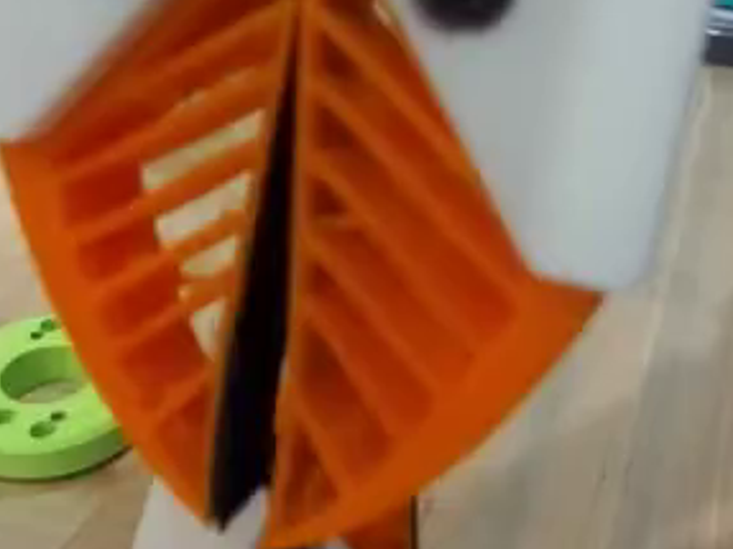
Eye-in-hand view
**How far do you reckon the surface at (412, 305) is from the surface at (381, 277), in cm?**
0.6 cm

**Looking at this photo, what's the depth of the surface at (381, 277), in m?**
0.125 m

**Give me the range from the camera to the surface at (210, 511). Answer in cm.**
14.7 cm

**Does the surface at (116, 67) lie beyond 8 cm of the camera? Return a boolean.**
true

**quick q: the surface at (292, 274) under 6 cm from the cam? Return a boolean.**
false

